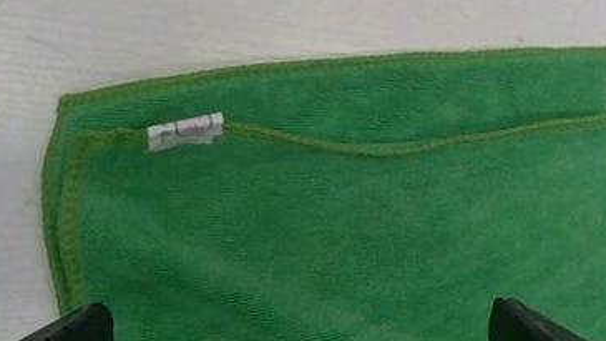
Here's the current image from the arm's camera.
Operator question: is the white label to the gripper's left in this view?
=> yep
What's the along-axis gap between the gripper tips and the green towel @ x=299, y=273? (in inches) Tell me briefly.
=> Estimated 2.5 inches.
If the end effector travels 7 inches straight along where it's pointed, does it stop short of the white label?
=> nope
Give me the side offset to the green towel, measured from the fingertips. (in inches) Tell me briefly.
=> About 0.2 inches to the left, I think.
